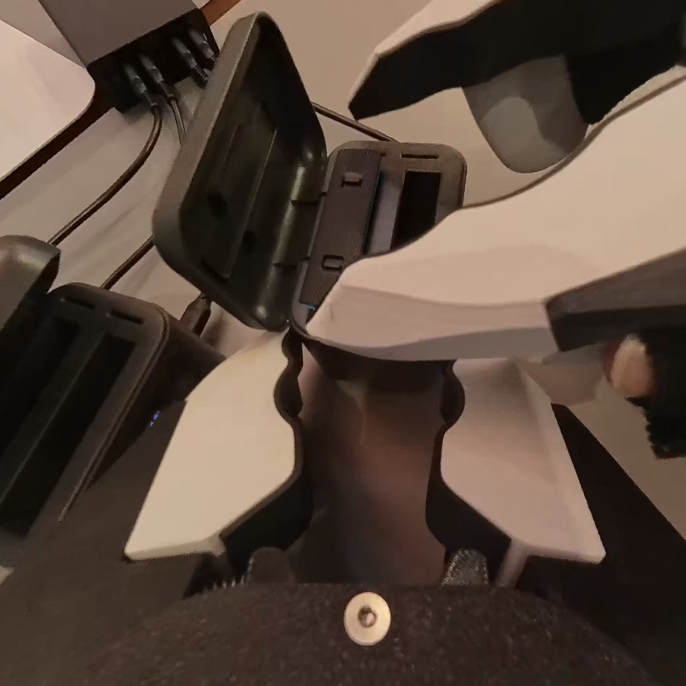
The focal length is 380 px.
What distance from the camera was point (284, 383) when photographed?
0.099 meters

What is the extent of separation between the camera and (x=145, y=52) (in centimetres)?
22.2

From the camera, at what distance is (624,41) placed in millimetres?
81

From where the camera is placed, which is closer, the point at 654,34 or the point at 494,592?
the point at 494,592

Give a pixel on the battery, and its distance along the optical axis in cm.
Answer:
(349,216), 11.7 cm

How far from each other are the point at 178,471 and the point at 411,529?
89 millimetres

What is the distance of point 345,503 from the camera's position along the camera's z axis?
137mm

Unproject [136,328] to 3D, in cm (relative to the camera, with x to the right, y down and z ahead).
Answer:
(-6.1, -0.4, 12.0)

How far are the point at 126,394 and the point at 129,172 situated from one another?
0.133 m

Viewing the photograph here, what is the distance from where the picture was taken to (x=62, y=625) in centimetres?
5.3

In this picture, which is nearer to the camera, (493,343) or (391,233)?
(493,343)

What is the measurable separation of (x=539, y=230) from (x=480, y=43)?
0.220ft

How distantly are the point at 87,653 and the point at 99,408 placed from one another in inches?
3.41

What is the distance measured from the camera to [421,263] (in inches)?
2.65

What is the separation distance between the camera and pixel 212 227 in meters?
0.096

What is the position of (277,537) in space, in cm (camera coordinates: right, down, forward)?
(-1.2, 3.6, 7.1)

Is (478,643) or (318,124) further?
(318,124)

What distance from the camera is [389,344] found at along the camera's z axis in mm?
75
